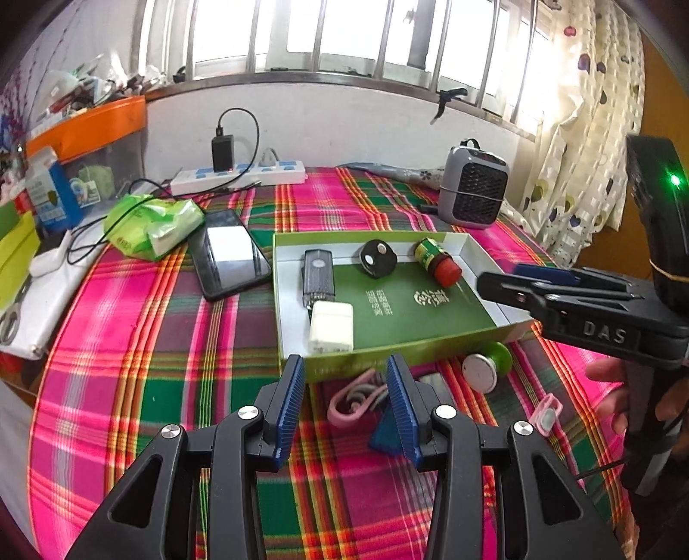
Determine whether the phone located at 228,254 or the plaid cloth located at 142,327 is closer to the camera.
the plaid cloth
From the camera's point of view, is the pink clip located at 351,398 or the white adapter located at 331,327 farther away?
the white adapter
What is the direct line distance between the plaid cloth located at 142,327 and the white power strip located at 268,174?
33.4 centimetres
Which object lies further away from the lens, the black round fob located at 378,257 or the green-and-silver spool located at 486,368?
the black round fob
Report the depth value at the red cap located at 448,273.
25.6 centimetres
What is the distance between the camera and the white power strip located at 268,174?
41.9 centimetres
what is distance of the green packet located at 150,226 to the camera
22.9 centimetres
